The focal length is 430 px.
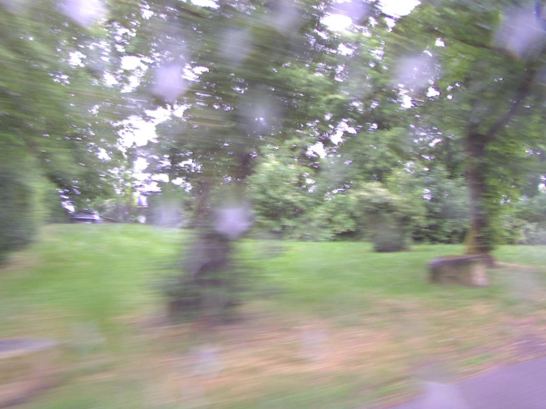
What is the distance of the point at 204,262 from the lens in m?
5.19

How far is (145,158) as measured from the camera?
28568mm

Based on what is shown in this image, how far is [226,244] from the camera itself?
4816 millimetres

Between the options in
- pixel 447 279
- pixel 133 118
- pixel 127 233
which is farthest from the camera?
pixel 127 233

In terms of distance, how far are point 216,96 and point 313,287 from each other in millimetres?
4065

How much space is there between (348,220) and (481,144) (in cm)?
705

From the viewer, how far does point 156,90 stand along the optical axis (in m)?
3.68

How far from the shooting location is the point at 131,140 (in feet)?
12.2

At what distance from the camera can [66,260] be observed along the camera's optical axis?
955 centimetres

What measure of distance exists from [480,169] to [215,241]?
768 centimetres

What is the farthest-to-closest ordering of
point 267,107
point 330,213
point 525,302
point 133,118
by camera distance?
point 330,213 > point 525,302 > point 267,107 > point 133,118

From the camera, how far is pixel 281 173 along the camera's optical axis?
18.0m

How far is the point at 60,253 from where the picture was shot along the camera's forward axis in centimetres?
1027

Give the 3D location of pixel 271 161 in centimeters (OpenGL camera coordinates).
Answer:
(-11, 164, -1745)

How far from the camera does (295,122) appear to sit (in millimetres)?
3993

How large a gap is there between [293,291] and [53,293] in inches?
143

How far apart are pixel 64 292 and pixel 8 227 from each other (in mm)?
4860

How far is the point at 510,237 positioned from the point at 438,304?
1268cm

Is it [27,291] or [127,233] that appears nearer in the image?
[27,291]

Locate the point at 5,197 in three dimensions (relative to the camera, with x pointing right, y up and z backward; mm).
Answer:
(-6458, 178, -9967)

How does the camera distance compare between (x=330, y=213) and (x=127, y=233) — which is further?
(x=330, y=213)

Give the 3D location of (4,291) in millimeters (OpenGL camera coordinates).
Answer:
(-4279, -1326, -6510)

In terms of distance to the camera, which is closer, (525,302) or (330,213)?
(525,302)
